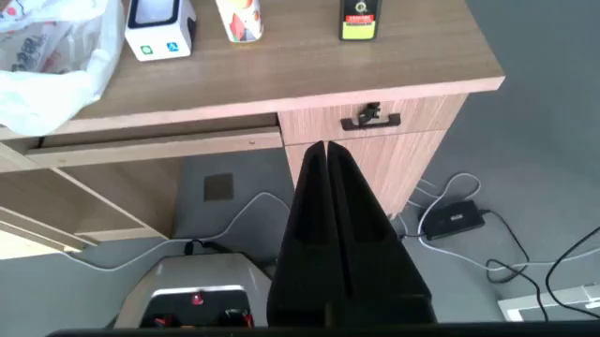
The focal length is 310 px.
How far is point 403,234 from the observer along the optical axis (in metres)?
1.13

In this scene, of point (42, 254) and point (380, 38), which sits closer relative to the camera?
point (380, 38)

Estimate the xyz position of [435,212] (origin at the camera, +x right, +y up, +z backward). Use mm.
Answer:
(523, -176, -1153)

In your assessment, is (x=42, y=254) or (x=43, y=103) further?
(x=42, y=254)

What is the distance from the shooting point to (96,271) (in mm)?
1048

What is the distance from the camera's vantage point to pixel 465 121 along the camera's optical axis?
51.94 inches

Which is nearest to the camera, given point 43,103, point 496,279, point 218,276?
point 43,103

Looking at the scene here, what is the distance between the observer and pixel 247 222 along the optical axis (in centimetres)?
108.9

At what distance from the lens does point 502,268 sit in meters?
1.05

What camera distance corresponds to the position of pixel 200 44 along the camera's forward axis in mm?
545

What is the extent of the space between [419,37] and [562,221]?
1056 mm

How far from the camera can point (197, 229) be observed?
1.09m

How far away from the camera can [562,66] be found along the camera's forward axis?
1.45 meters

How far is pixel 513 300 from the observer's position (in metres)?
1.00

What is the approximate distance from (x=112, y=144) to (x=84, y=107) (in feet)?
0.34

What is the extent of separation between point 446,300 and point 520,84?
1.06 metres

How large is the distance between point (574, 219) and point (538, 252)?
0.20m

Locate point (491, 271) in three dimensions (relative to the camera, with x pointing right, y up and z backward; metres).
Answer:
(0.678, -0.369, -1.052)

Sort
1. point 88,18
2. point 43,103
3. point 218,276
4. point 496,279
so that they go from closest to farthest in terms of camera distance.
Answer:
point 43,103, point 88,18, point 218,276, point 496,279

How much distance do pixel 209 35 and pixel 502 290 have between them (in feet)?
3.88

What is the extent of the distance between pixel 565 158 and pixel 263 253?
126.1cm

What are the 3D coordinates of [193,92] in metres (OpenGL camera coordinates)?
(-0.168, 0.119, -0.489)

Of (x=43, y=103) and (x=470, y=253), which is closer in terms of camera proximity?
(x=43, y=103)
